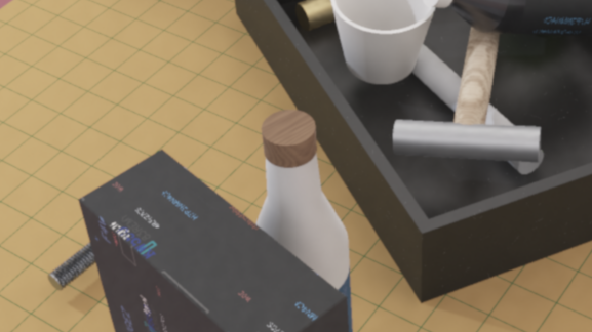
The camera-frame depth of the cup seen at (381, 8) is 39.1in.
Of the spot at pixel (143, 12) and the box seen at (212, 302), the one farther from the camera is the spot at pixel (143, 12).
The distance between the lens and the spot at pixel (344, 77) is 40.0in.
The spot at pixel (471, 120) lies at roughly 34.2in from the camera.
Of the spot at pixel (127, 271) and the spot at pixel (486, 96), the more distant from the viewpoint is the spot at pixel (486, 96).
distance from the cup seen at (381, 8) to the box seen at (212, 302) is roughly 18.9in
